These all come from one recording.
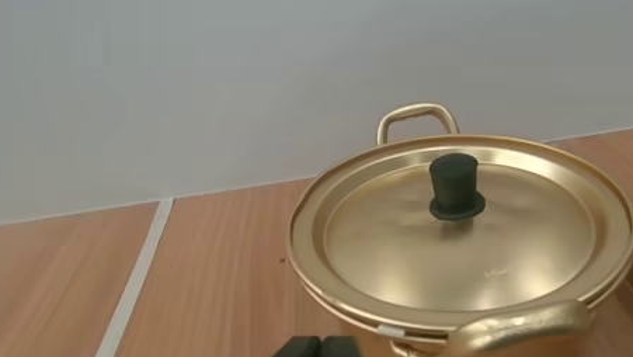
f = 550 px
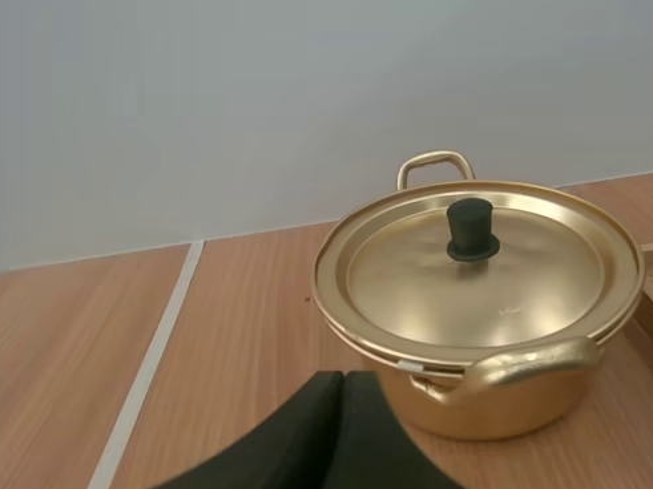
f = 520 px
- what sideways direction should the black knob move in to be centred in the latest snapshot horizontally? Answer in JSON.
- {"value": "left"}
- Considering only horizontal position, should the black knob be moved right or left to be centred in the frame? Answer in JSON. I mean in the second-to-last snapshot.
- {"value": "left"}
